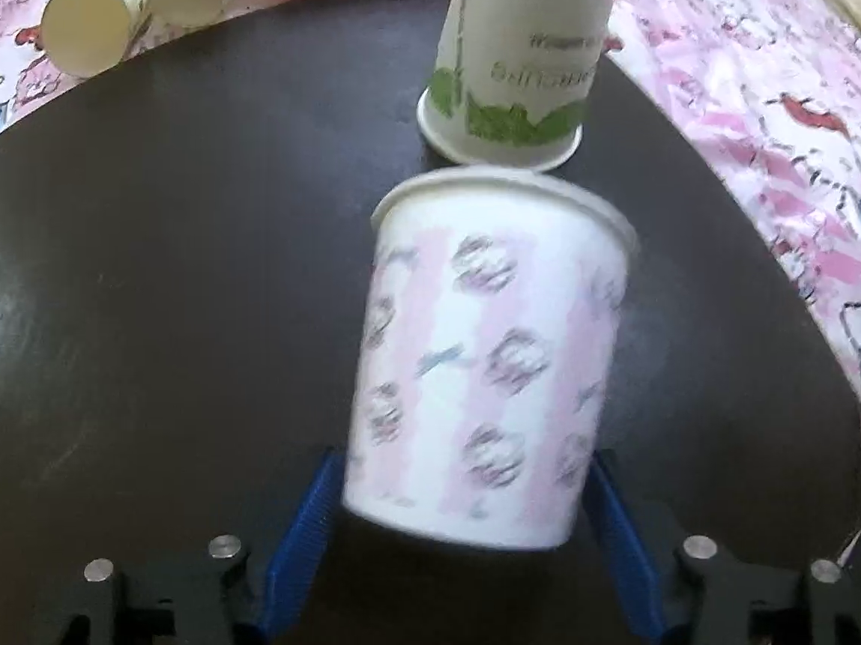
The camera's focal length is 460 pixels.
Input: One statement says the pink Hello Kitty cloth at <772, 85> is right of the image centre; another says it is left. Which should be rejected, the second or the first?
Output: the second
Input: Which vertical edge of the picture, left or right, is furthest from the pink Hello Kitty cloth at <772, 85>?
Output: left
